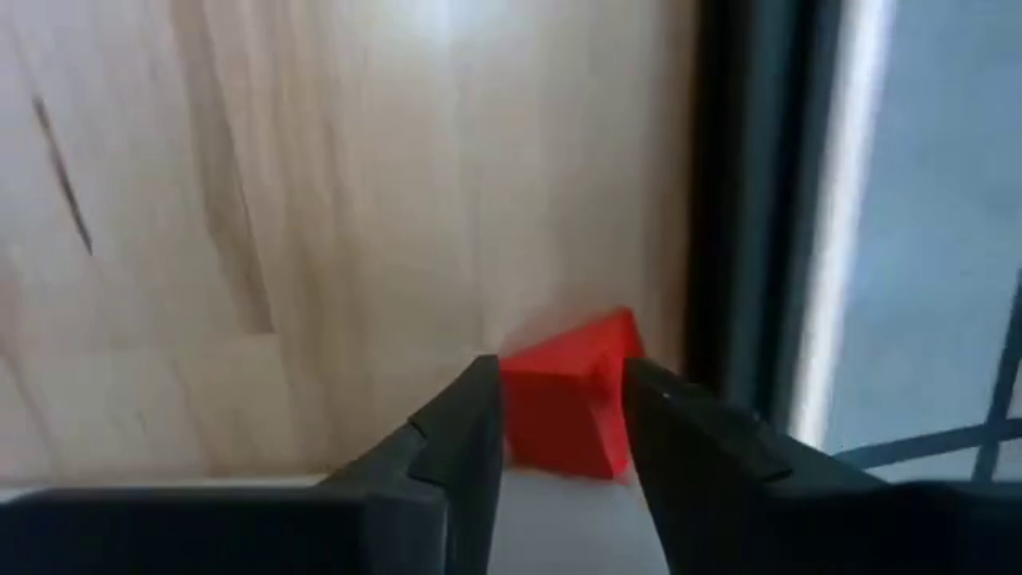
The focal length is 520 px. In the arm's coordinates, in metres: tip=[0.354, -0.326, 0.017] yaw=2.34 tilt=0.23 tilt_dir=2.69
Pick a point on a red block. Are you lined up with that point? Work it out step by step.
Red block: pixel (558, 406)
Going straight down, the gripper lands at: (567, 376)
Gap right in the image ≈ -0.001 m
Gap up in the image ≈ -0.008 m
Image right, in the arm's axes = (cos(yaw), sin(yaw)) = (cos(2.34), sin(2.34)) = (-0.696, 0.718)
Image up, in the arm's axes = (-sin(yaw), cos(yaw)) = (-0.718, -0.696)
Move = gap right × image right + gap up × image up = -0.001 × (-0.696, 0.718) + (-0.008) × (-0.718, -0.696) = (0.006, 0.005) m
New position = tip + move = (0.354, -0.326) + (0.006, 0.005) = (0.360, -0.321) m
Length of the move = √(0.006² + 0.005²) = 0.008 m
Lined up (within 0.02 m)? 0.008 < 0.02, so yes
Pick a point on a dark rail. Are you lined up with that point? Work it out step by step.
Dark rail: pixel (743, 240)
Going straight down, the gripper lands at: (567, 376)
Gap right in the image ≈ 0.043 m
Gap up in the image ≈ 0.027 m
Image right, in the arm's axes = (cos(yaw), sin(yaw)) = (cos(2.34), sin(2.34)) = (-0.696, 0.718)
Image up, in the arm's axes = (-sin(yaw), cos(yaw)) = (-0.718, -0.696)
Move = gap right × image right + gap up × image up = 0.043 × (-0.696, 0.718) + 0.027 × (-0.718, -0.696) = (-0.049, 0.012) m
New position = tip + move = (0.354, -0.326) + (-0.049, 0.012) = (0.305, -0.314) m
Length of the move = √((-0.049)² + 0.012²) = 0.050 m
Lined up (within 0.02 m)? 0.050 ≥ 0.02, so no
